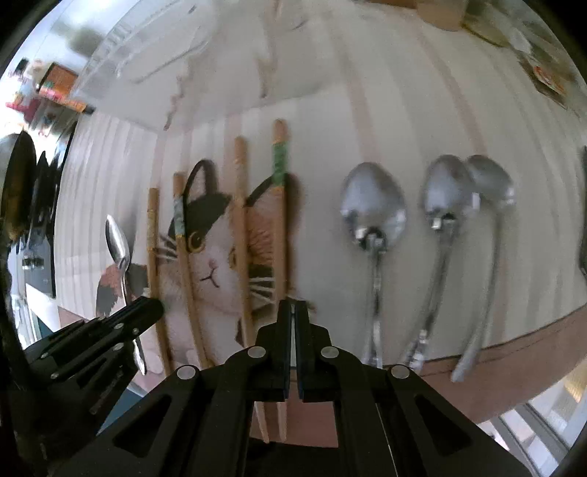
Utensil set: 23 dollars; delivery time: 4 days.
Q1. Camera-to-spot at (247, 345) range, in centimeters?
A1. 14.1

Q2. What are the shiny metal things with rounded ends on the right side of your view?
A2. They are metal spoons.

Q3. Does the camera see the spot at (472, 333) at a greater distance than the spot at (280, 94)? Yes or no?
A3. No.

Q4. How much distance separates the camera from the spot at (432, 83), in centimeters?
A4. 11.3

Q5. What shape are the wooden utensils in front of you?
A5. Long, thin and straight

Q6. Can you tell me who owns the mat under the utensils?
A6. I can't tell who owns the mat just from looking at it.

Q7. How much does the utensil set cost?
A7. 23 dollars

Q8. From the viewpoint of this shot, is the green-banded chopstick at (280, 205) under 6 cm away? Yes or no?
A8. No.

